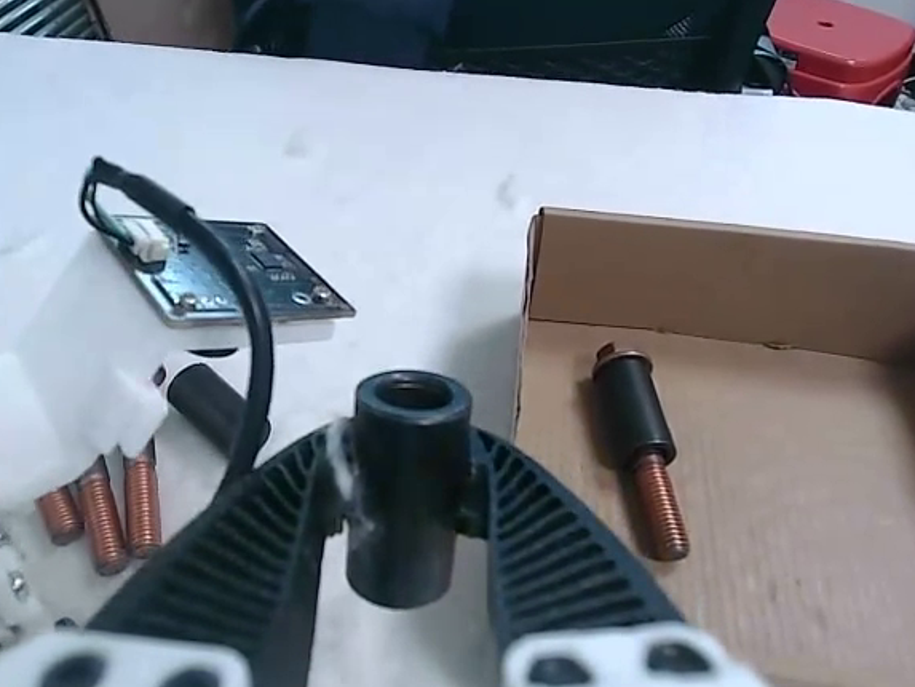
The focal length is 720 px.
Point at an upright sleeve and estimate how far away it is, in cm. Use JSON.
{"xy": [412, 420], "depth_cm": 11.2}
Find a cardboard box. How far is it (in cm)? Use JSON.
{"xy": [736, 286], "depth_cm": 30.3}
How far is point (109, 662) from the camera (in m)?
0.07
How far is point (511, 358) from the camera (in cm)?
33.0
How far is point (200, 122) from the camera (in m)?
0.46
